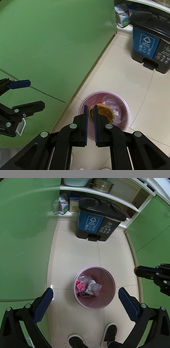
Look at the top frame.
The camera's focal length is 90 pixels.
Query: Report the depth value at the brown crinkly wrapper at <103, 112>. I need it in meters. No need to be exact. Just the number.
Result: 0.13
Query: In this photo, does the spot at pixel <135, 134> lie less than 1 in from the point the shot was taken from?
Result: no
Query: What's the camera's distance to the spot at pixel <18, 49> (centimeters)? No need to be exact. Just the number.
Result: 24
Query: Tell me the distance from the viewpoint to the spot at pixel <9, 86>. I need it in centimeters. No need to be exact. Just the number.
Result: 16
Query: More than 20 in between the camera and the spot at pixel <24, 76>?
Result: no
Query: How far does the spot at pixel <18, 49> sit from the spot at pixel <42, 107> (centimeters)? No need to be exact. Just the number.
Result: 24
